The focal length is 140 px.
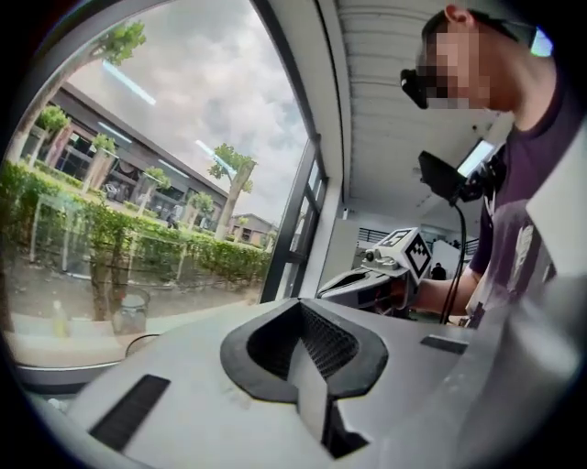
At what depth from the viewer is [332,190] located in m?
2.151

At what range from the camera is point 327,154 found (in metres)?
1.665

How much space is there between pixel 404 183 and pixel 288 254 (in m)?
2.447

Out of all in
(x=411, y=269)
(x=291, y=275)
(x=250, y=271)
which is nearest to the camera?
(x=411, y=269)

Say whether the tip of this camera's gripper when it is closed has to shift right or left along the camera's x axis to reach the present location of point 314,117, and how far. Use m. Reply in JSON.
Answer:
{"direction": "right", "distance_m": 0.187}

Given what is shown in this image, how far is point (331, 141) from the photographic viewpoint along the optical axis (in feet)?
4.707

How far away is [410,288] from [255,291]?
3.907 ft

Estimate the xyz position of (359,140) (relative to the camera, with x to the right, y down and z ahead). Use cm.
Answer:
(88.5, -126.7, 157.6)

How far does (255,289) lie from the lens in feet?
3.702

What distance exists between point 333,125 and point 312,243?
152.9 cm

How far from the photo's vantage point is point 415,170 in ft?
5.460

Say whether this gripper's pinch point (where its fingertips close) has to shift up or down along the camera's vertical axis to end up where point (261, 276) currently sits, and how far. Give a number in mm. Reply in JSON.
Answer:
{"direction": "down", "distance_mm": 329}

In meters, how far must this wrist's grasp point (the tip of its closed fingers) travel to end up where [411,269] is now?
0.151

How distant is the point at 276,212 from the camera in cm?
118.7

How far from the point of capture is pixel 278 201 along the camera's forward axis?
3.857 feet

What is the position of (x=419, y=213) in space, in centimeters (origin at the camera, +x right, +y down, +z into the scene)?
(307.6, -47.9, 272.0)

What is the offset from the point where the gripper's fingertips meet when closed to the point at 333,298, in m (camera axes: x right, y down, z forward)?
(0.038, 0.025, 0.044)

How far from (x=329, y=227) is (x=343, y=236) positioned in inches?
9.60

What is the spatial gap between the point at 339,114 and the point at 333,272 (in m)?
1.923

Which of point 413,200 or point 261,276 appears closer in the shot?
point 261,276

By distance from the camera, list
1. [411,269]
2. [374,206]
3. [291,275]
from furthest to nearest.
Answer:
1. [374,206]
2. [291,275]
3. [411,269]

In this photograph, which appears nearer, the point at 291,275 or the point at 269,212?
the point at 269,212

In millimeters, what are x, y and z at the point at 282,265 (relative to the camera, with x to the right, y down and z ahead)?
(-112, 276, 1167)

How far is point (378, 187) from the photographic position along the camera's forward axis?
2421 mm

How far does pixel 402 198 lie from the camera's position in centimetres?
246.6

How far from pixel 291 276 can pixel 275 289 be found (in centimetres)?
68.6
